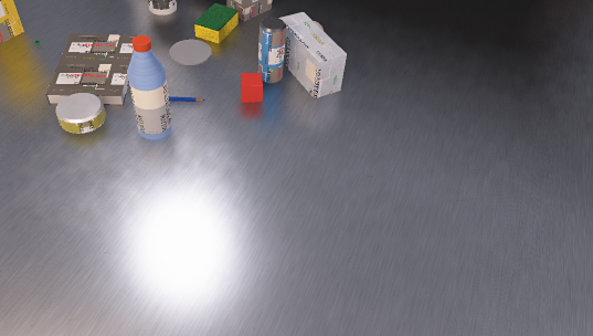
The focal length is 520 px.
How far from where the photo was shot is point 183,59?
1.135 metres

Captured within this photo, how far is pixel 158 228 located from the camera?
2.748 feet

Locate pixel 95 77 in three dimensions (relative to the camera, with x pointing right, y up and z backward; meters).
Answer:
(-0.408, 0.182, -1.038)

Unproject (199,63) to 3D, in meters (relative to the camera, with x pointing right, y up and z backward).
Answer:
(-0.215, 0.230, -1.133)

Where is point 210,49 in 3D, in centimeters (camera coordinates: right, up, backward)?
(-19.7, 27.0, -116.8)

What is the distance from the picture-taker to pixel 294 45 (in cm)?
108.4

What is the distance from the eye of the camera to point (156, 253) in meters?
0.806

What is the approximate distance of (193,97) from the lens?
3.431 ft

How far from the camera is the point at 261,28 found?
101.7 centimetres

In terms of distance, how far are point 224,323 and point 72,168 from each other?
0.402 meters

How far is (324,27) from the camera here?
1.272m

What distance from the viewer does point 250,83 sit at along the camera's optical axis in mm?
1036

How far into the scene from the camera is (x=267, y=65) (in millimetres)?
1069
